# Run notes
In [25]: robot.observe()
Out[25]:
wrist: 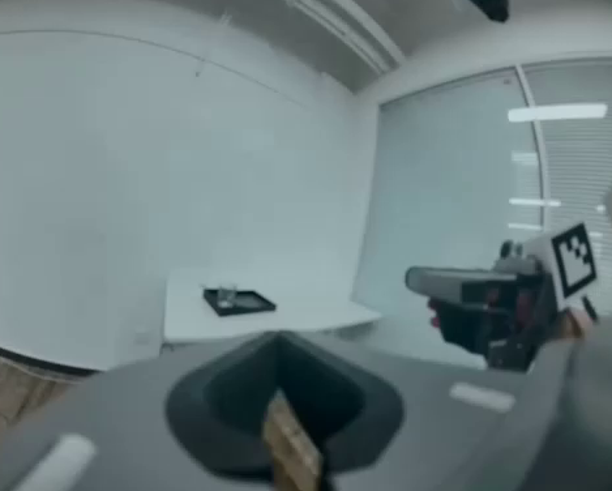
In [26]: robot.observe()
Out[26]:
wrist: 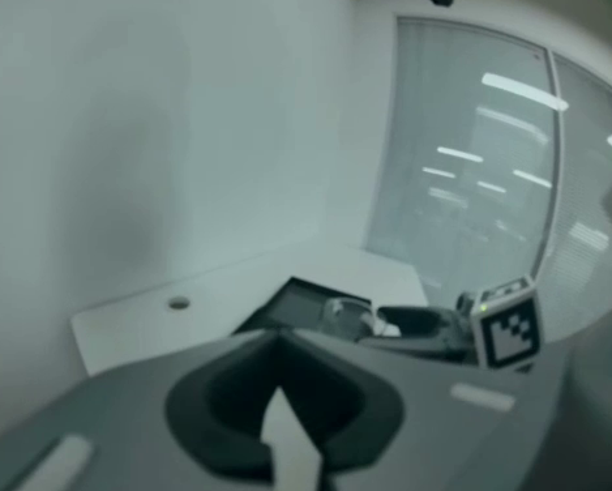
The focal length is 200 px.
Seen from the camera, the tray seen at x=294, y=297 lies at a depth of 50.0 centimeters.
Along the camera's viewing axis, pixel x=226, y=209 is 50.1 centimeters out.
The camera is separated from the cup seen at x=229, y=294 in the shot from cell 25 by 78.4 centimeters.
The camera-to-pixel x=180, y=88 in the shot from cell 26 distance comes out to 27.2 centimeters.
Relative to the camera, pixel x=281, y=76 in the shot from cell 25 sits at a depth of 117.5 centimeters.
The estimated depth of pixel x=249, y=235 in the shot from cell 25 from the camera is 121.7 centimeters.
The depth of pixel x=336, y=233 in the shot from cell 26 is 122.3 centimeters.
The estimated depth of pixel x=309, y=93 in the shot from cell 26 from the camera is 68.4 centimeters.
